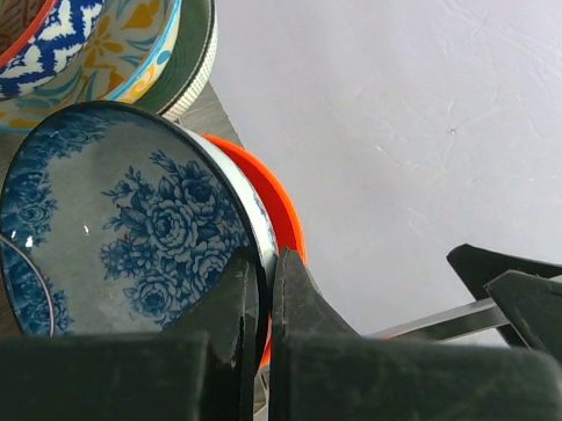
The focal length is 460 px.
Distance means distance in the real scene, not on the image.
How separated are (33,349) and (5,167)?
243 mm

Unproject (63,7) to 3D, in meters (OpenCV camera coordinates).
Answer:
(-0.076, -0.071, 0.156)

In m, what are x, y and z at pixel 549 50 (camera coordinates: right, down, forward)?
(0.275, -0.164, 0.467)

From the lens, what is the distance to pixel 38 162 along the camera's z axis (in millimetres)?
164

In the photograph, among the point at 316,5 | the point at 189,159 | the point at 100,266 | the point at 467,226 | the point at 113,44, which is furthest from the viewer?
the point at 467,226

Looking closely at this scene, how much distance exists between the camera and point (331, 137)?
1.815ft

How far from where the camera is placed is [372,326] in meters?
0.63

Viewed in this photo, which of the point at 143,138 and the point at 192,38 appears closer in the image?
the point at 143,138

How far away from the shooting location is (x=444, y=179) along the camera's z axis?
1.770 ft

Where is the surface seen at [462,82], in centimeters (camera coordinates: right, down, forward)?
(19.8, -13.9, 49.8)

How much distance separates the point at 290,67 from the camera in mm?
536

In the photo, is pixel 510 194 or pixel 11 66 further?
pixel 510 194

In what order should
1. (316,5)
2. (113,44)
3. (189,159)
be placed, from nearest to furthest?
(189,159) → (113,44) → (316,5)

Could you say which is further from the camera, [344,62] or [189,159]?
[344,62]

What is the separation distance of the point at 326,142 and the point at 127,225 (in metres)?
0.41

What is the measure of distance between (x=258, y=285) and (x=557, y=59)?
1.608 ft

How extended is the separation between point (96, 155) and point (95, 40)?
113mm

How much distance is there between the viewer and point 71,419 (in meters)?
0.03

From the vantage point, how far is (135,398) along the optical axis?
31 millimetres

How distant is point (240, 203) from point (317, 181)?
1.496 ft

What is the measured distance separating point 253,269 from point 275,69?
45.8 centimetres

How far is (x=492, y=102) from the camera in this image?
19.60 inches

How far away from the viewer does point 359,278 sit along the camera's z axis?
1.998 feet
